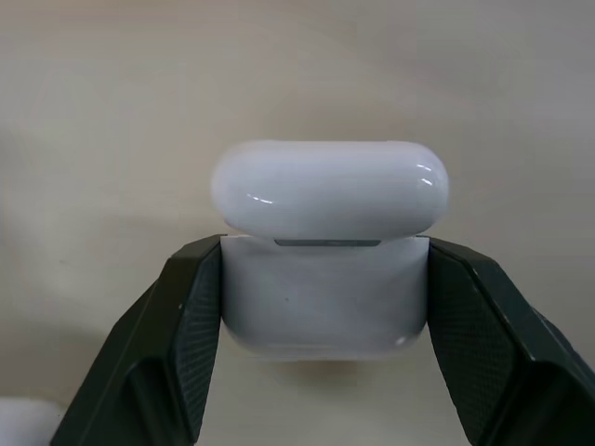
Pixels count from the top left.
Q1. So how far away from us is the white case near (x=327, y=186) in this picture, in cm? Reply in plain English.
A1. The z-distance from the camera to the white case near (x=327, y=186) is 7.1 centimeters.

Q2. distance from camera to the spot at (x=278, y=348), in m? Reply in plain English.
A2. In this image, the depth of the spot at (x=278, y=348) is roughly 0.083 meters.

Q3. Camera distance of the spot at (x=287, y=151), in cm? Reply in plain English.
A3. The spot at (x=287, y=151) is at a depth of 7.3 centimeters.

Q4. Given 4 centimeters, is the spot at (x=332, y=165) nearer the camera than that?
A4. No.

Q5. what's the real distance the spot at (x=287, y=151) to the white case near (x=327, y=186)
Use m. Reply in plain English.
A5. The actual distance between the spot at (x=287, y=151) and the white case near (x=327, y=186) is close to 0.011 meters.

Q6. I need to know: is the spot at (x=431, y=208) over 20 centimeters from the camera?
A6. No.

